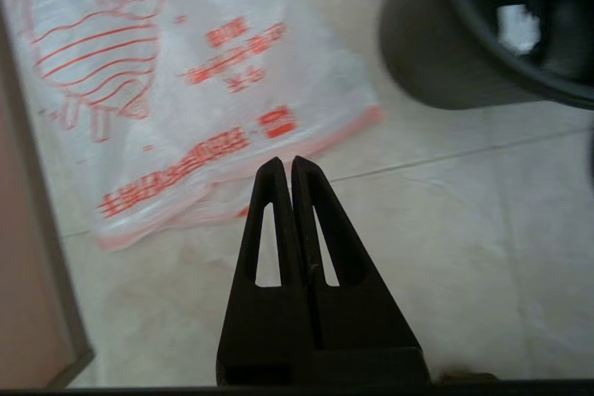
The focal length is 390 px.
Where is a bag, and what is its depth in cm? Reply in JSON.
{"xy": [196, 79], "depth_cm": 48.2}
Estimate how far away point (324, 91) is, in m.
0.44
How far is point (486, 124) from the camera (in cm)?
48.4
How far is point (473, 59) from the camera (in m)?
0.25
